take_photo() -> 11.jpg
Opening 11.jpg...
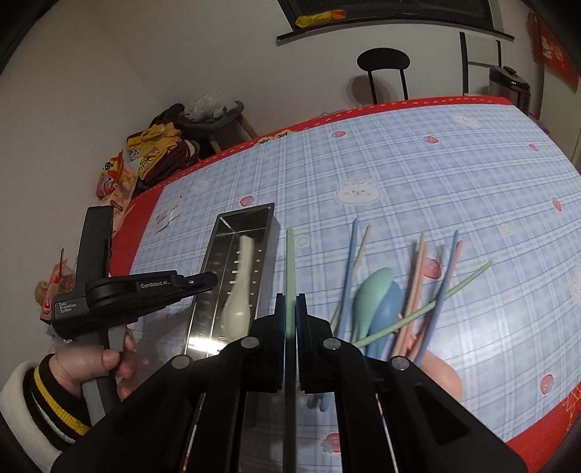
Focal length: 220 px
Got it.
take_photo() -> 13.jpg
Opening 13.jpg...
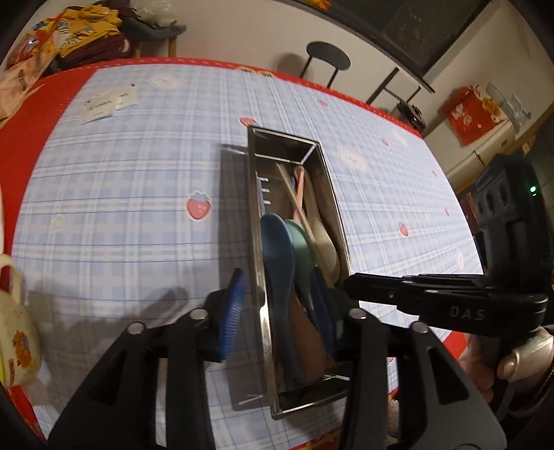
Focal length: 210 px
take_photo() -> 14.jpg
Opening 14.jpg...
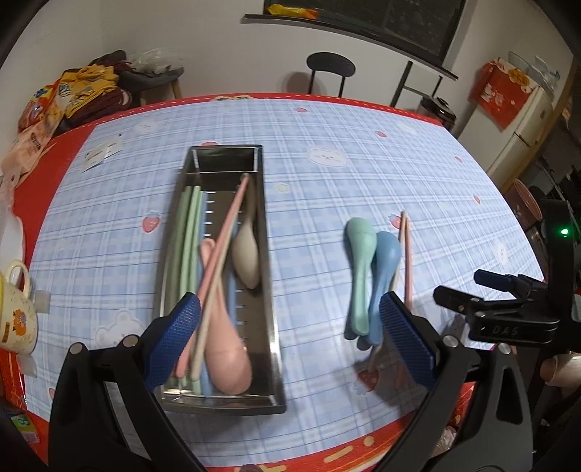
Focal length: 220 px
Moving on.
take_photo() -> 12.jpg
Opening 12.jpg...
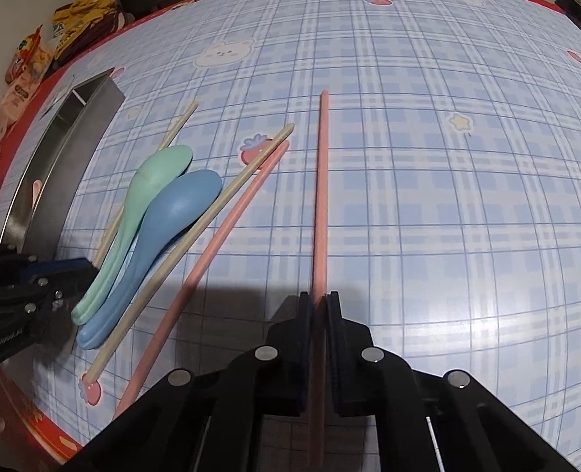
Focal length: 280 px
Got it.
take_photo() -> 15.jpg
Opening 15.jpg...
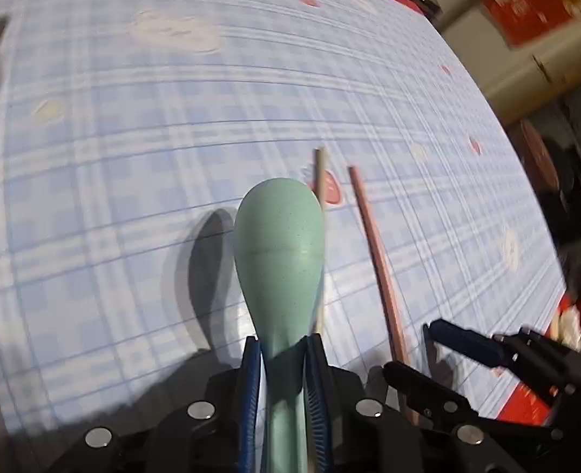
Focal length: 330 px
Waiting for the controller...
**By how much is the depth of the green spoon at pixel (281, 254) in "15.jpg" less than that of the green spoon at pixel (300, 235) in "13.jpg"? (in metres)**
0.078 metres.

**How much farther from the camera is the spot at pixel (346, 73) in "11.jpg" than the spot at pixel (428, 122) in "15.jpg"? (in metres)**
0.577 metres.

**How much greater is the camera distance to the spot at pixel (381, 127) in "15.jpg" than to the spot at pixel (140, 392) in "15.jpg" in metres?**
0.152 metres.

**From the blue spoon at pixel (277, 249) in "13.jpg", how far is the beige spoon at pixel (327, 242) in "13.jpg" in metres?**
0.058 metres.

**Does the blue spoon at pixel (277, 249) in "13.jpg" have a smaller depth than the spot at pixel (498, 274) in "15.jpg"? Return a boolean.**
True

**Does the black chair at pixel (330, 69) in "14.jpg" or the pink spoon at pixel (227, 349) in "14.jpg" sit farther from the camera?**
The black chair.

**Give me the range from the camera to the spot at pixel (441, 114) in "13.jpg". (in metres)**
1.438 metres.

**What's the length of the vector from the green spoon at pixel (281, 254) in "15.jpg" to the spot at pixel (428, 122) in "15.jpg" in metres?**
0.284 metres.

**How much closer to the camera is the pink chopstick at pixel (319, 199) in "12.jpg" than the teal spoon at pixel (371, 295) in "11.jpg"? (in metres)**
0.050 metres.

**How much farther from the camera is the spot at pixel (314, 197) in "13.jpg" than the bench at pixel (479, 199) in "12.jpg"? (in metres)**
0.115 metres.

